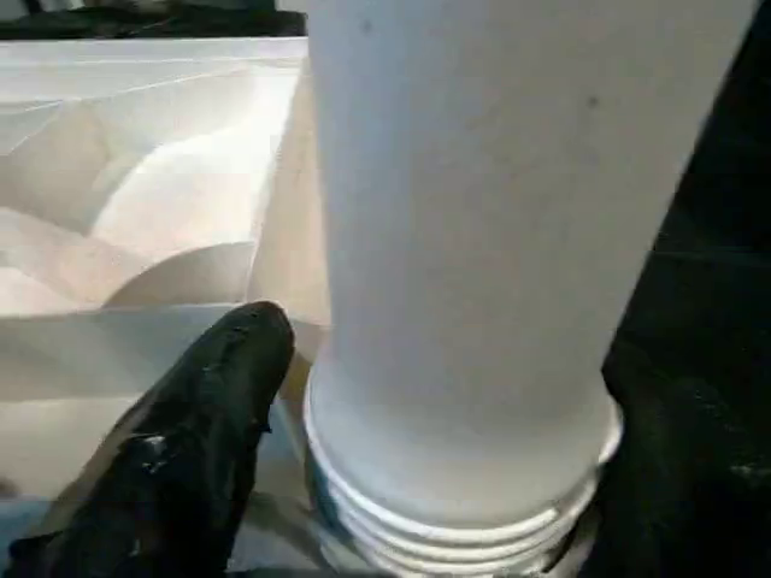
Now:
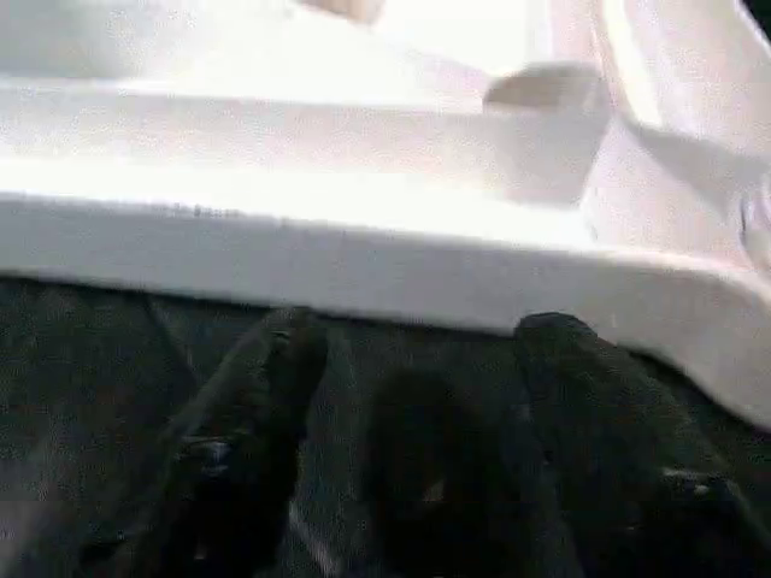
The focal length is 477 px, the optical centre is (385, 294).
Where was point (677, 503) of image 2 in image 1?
on the gripper
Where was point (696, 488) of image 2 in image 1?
on the gripper
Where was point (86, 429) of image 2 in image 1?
out of view
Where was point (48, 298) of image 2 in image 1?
out of view
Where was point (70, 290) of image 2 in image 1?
out of view
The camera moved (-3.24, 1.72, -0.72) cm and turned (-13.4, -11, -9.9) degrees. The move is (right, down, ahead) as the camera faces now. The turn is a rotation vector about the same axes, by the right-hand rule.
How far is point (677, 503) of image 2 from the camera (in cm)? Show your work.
Same point in image 1: it moves with the camera, so can't triangulate
Depth ≈ 5.9 cm
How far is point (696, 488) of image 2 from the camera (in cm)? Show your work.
Same point in image 1: it moves with the camera, so can't triangulate
Depth ≈ 5.8 cm
